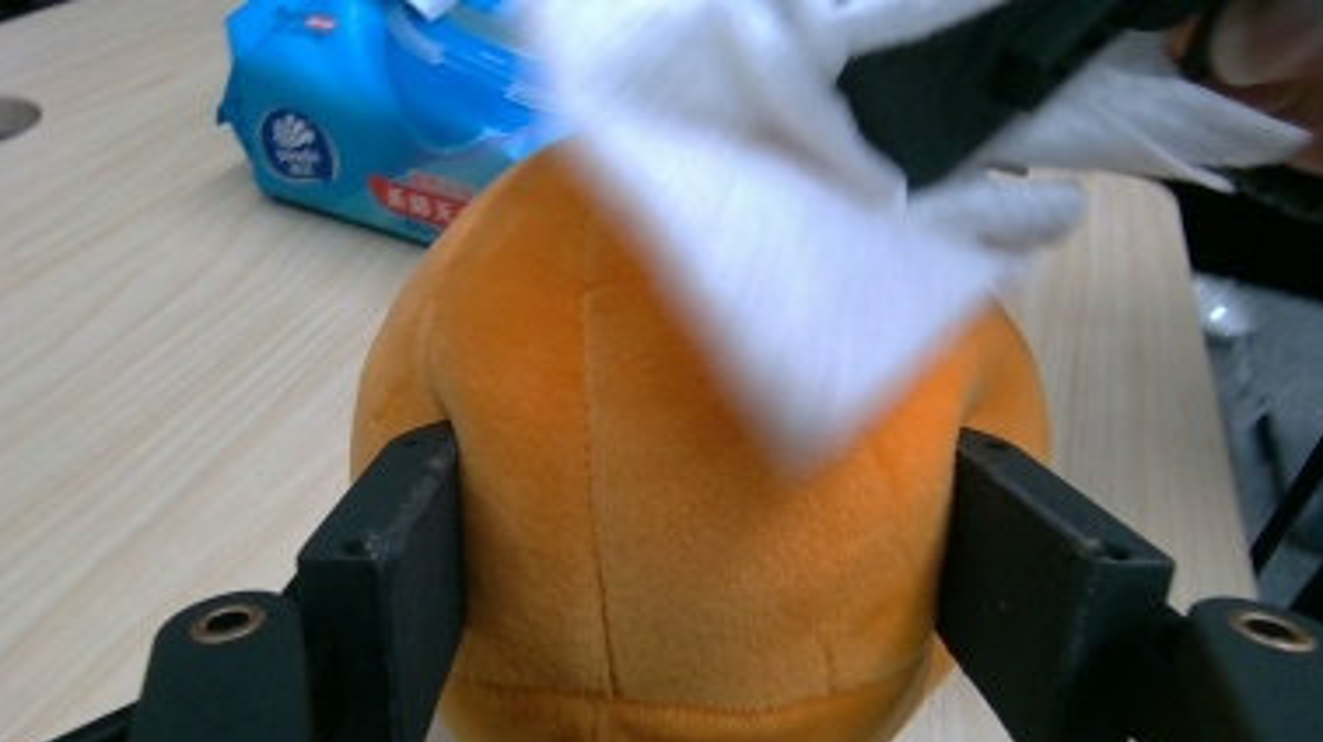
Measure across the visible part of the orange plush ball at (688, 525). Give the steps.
Real size: about 7.8 cm
Edge pixels: (359, 407), (932, 613)
Apparent size = sqrt((932 - 359)^2 + (613 - 407)^2) = 609 px
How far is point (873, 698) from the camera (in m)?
0.085
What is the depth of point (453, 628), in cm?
8.4
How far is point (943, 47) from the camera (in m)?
0.093
